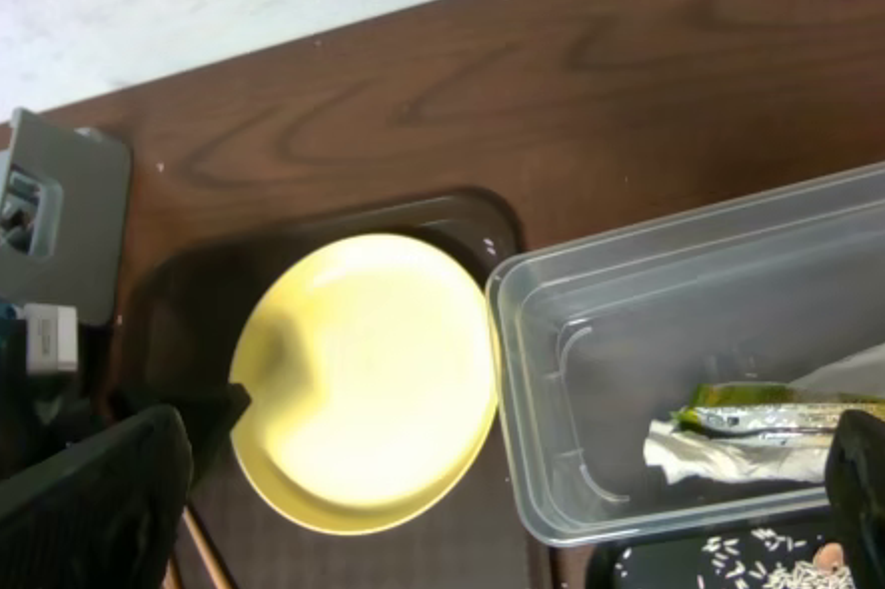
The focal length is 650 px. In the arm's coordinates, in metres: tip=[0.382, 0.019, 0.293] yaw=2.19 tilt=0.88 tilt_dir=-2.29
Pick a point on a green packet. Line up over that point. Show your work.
Green packet: at (734, 412)
Spot straight below the gripper: (643, 504)
Gap right in the image ≈ 0.051 m
Gap up in the image ≈ 0.042 m
Image right, in the arm's axes = (cos(yaw), sin(yaw)) = (cos(2.19), sin(2.19)) = (-0.580, 0.814)
Image up, in the arm's axes = (-sin(yaw), cos(yaw)) = (-0.814, -0.580)
Move = gap right × image right + gap up × image up = 0.051 × (-0.580, 0.814) + 0.042 × (-0.814, -0.580) = (-0.064, 0.017) m
Target = tip + move = (0.382, 0.019) + (-0.064, 0.017) = (0.318, 0.036) m
Distance to move = √((-0.064)² + 0.017²) = 0.066 m
Lined up to begin with (within 0.02 m)? 0.066 ≥ 0.02, so no
